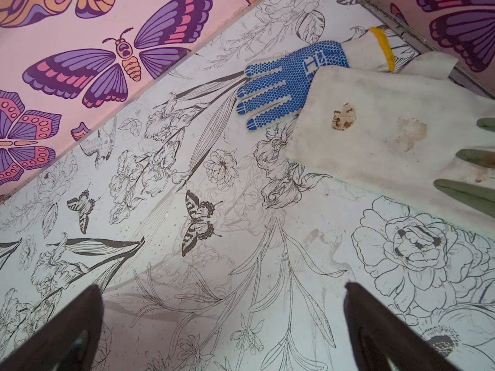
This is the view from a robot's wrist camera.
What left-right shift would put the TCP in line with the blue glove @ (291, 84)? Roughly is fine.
Roughly 0.10 metres to the right for the blue glove @ (291, 84).
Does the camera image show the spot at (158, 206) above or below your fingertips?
In the camera image, the spot at (158, 206) is above the fingertips.
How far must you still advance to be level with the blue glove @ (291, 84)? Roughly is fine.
Approx. 0.31 metres.
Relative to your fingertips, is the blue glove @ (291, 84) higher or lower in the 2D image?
The blue glove @ (291, 84) is higher in the 2D image.
